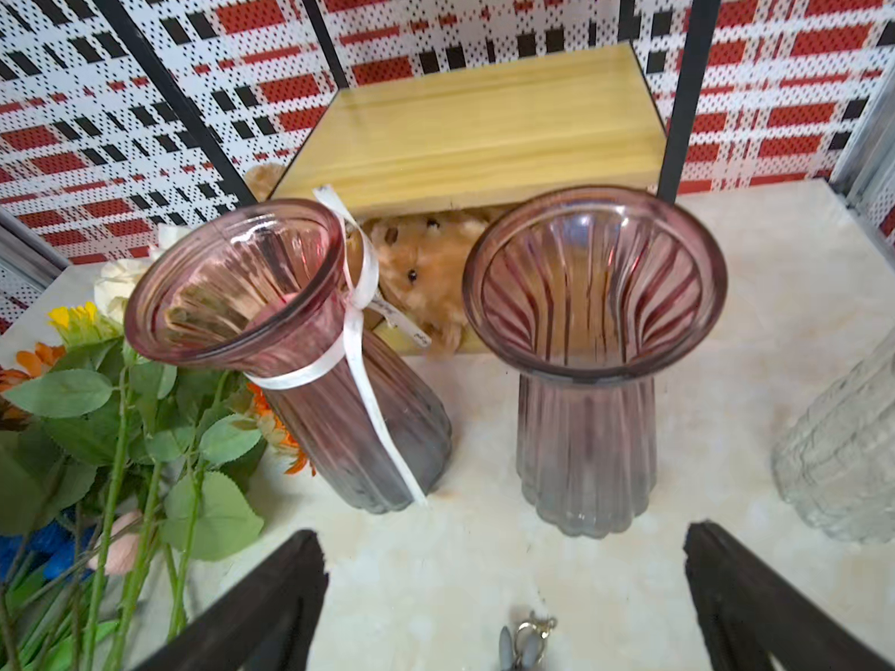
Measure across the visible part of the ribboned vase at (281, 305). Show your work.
Actual size ≈ 21.3 cm
Endpoints: (185, 236), (451, 427)
Size in pixels = √((451 − 185)² + (427 − 236)²) = 327 px
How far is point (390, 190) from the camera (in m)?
0.28
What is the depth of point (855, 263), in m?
0.40
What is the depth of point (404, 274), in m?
0.34
